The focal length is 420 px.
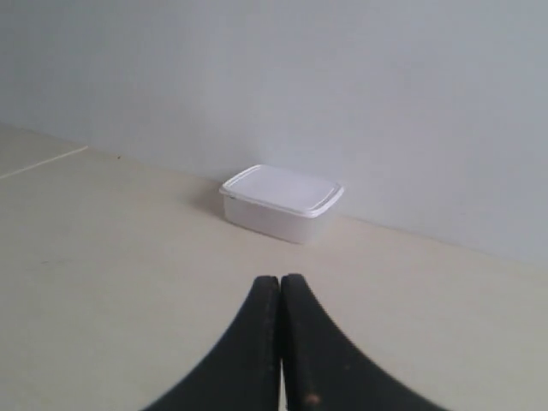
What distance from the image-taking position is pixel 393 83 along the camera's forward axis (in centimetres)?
61.2

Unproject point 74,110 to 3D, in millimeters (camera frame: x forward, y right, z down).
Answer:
(1013, -471, -186)

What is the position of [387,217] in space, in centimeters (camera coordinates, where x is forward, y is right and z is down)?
(70.7, 19.1, 4.7)

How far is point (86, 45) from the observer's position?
0.901 m

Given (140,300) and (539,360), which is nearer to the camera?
(539,360)

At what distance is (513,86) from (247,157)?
0.447 meters

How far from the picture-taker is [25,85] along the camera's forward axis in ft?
3.505

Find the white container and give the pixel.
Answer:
[282, 202]

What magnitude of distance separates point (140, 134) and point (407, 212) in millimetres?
585

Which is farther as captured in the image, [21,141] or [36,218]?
[21,141]

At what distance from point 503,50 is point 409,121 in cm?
14.5

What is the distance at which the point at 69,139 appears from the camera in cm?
107.0

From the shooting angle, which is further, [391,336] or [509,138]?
[509,138]

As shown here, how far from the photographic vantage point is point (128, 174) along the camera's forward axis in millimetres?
904

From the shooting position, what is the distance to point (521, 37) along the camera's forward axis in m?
0.513

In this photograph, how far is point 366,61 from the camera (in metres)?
0.618

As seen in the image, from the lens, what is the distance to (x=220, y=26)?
719 mm

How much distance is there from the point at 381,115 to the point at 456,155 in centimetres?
12.2
